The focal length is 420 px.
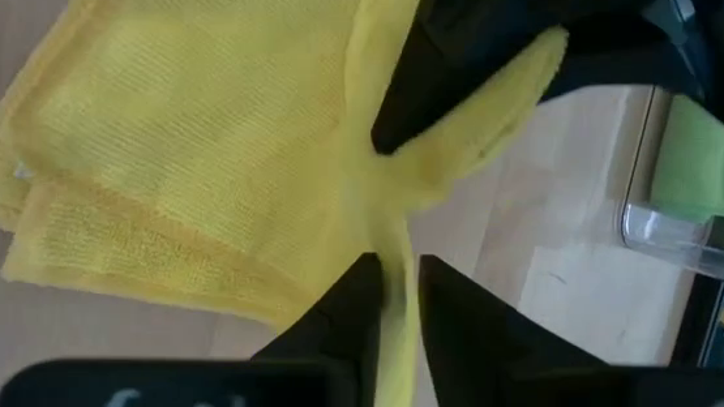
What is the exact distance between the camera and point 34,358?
14.6cm

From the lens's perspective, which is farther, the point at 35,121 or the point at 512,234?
the point at 512,234

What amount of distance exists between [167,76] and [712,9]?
0.529 feet

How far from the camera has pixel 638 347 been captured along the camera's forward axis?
1.212 ft

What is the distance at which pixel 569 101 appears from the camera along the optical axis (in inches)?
10.55

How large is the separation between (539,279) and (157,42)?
10.16 inches

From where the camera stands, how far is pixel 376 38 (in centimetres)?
17.6

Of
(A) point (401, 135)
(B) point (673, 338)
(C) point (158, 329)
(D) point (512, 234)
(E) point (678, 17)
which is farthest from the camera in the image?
(B) point (673, 338)

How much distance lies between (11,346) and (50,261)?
35 mm

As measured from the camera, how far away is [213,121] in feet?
0.517

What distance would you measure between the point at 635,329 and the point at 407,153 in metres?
0.346

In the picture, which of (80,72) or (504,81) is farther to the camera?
(80,72)

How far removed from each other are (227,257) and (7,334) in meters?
0.075

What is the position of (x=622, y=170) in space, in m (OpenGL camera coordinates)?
(0.193, 0.025, -0.312)

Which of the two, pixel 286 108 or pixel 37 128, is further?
pixel 286 108

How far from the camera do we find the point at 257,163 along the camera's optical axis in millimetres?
167

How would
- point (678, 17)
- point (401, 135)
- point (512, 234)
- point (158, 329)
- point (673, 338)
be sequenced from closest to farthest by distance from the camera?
point (678, 17) < point (401, 135) < point (158, 329) < point (512, 234) < point (673, 338)

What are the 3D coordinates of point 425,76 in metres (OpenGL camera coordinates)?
(0.018, 0.035, -0.116)

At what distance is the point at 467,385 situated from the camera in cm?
7.0

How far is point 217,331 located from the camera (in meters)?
0.175

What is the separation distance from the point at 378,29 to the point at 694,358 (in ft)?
1.409

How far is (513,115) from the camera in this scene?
106mm

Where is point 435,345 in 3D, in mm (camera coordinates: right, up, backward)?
(15, -30, -88)
